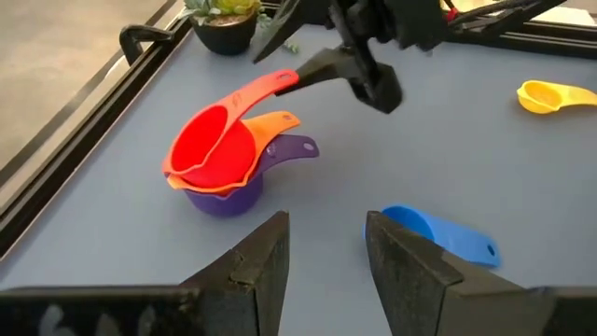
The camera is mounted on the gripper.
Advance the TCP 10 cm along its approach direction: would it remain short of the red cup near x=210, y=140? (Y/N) Y
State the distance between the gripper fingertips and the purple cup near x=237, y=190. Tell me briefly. It's 18.9 cm.
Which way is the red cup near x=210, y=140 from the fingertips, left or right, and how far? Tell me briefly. Roughly 9.8 cm left.
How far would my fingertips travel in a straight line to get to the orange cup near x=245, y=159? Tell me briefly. 18.7 cm away.
